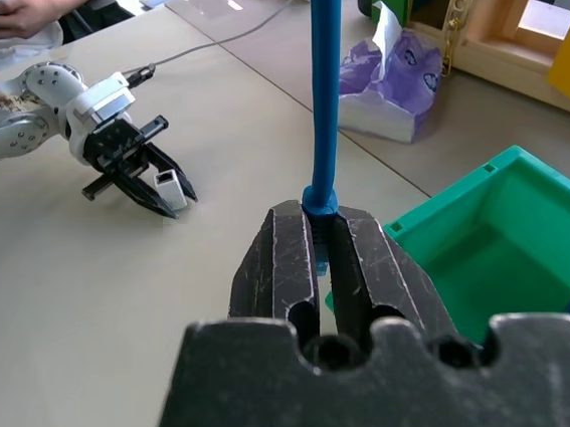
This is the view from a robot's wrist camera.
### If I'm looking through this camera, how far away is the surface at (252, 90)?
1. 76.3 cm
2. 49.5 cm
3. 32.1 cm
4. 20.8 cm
2

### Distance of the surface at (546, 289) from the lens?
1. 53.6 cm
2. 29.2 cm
2

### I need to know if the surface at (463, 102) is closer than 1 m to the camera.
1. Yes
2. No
1

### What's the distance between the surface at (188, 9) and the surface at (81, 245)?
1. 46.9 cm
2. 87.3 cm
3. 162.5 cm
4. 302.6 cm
1

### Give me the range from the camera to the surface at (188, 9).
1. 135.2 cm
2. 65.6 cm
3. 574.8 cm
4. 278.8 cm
2

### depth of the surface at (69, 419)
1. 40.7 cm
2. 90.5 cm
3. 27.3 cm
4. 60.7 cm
3

